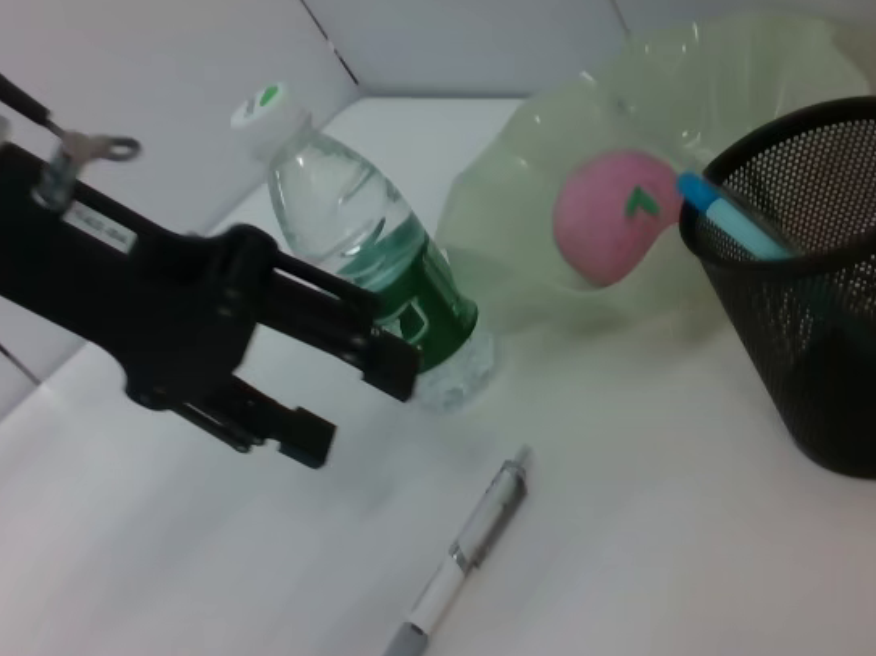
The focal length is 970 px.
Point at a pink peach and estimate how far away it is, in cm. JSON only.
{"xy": [613, 216], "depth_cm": 45.9}
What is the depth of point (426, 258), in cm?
46.3
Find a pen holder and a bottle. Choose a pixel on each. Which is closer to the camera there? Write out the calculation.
Pen holder: at (839, 315), depth ≈ 29.8 cm
Bottle: at (376, 271), depth ≈ 45.0 cm
Compare the depths: 29.8 < 45.0
Answer: pen holder
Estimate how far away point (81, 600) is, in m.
0.554
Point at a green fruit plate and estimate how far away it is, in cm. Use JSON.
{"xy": [734, 71], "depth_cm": 51.6}
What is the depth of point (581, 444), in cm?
43.1
